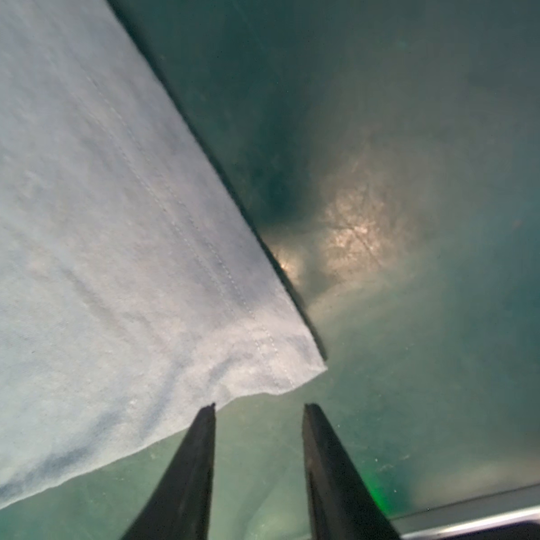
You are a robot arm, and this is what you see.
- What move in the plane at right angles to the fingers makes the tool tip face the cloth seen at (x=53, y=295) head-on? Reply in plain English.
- To line the gripper up with the cloth, it should move 7.5 cm to the left and 2.3 cm up.
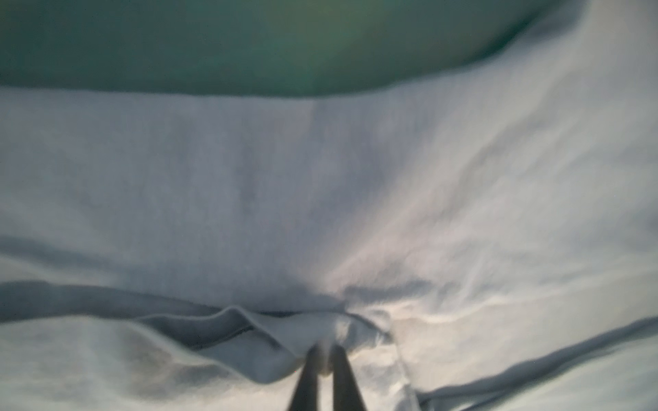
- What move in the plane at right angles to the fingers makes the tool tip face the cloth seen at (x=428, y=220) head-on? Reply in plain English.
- To line the gripper up with the cloth seen at (x=428, y=220), it should move 4.4 cm to the right and 4.2 cm up.
